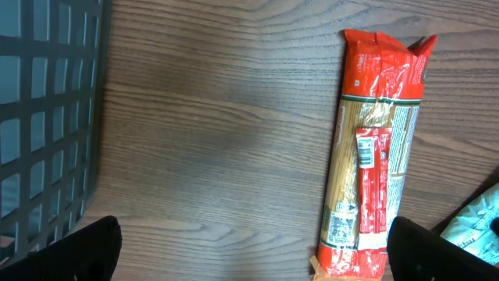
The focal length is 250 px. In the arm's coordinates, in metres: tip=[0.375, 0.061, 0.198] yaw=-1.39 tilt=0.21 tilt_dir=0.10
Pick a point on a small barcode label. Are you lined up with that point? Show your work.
Small barcode label: pixel (364, 141)
Going straight down, the gripper lands at: (247, 127)
Gap right in the image ≈ 0.119 m
Gap up in the image ≈ -0.006 m
Image right, in the arm's axes = (cos(yaw), sin(yaw)) = (cos(-1.39), sin(-1.39)) = (0.180, -0.984)
Image up, in the arm's axes = (-sin(yaw), cos(yaw)) = (0.984, 0.180)
Move = gap right × image right + gap up × image up = 0.119 × (0.180, -0.984) + (-0.006) × (0.984, 0.180) = (0.016, -0.118) m
Goal = tip + move = (0.375, 0.061) + (0.016, -0.118) = (0.391, -0.057) m
Length of the move = √(0.016² + (-0.118)²) = 0.119 m
Lined up (within 0.02 m)? 0.119 ≥ 0.02, so no
